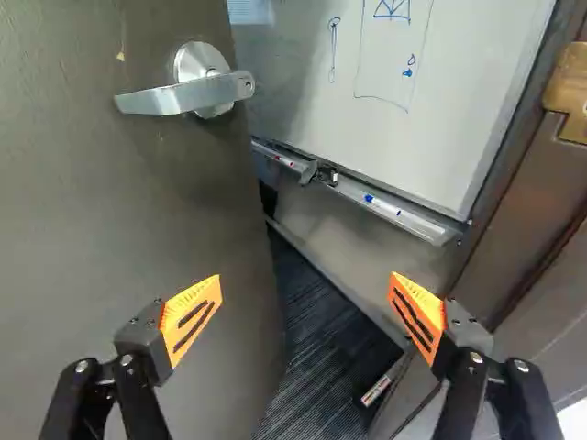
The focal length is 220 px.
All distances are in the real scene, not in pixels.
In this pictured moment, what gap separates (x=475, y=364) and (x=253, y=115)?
123.2 centimetres

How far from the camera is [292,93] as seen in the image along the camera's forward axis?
81.5cm

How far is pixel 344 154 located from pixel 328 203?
1.165 ft

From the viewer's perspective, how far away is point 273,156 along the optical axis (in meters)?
1.051

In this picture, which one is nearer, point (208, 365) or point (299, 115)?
point (208, 365)

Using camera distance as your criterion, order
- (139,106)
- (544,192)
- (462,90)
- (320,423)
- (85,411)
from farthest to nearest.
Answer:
1. (320,423)
2. (462,90)
3. (139,106)
4. (544,192)
5. (85,411)

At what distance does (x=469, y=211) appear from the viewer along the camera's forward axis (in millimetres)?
497

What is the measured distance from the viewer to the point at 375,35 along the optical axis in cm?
50.4

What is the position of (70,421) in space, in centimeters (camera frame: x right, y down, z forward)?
(-8.7, 7.2, 7.7)

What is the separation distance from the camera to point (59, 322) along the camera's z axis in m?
0.215

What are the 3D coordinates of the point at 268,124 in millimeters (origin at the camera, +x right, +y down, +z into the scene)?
(-159, -493, 1032)

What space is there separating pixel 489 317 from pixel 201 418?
1.925 ft

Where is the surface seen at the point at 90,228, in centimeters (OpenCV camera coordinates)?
(-21.7, 0.0, 22.1)

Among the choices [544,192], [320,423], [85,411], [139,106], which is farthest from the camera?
[320,423]

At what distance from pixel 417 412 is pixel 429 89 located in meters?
0.640

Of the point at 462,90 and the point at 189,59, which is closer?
the point at 189,59

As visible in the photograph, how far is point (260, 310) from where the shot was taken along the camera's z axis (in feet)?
1.956

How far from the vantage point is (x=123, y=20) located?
201mm

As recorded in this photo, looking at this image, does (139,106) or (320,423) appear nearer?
(139,106)

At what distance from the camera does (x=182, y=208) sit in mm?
311

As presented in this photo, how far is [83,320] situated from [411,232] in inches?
24.67

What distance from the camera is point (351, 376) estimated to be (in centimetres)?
88.6
